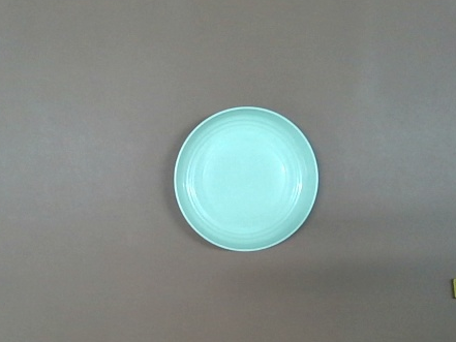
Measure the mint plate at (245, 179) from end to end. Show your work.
Actual span ≈ 20.1 cm
Endpoints: (246, 106), (246, 251)
Span in the image = 251 - 106 = 145 px
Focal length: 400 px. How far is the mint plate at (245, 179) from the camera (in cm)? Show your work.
Depth = focal length * actual span / span in the image = 400 * 20.1 / 145 = 55.4 cm
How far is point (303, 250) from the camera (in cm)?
59.1
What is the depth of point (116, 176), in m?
0.58
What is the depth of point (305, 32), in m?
0.56
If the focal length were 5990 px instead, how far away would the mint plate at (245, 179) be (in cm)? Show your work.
Depth = focal length * actual span / span in the image = 5990 * 20.1 / 145 = 830.3 cm
